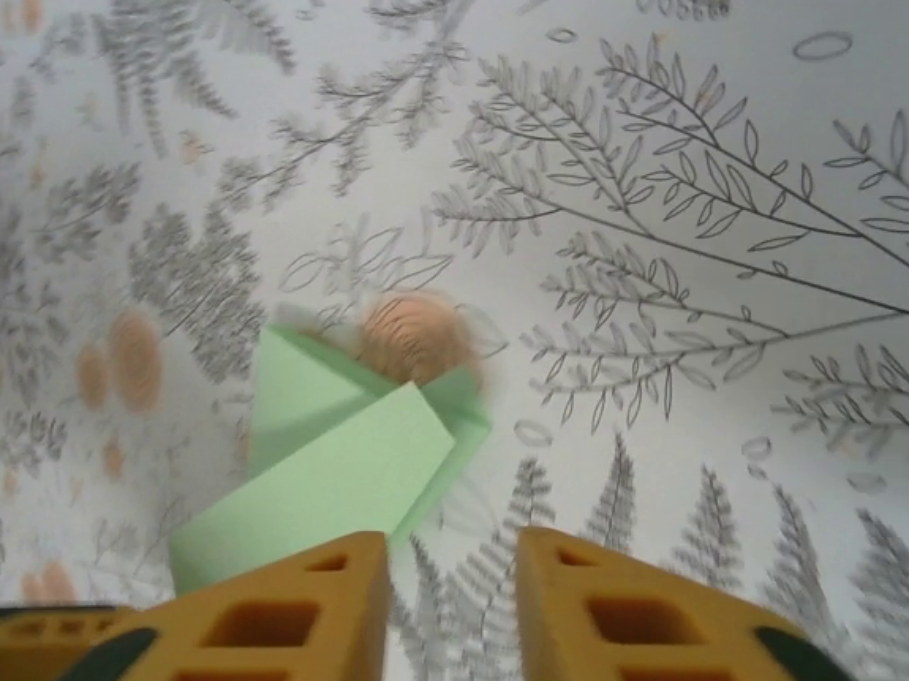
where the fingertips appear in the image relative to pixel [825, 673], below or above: above
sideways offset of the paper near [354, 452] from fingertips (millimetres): left: 23
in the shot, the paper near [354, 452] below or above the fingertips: above
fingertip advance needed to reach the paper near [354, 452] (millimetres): 49
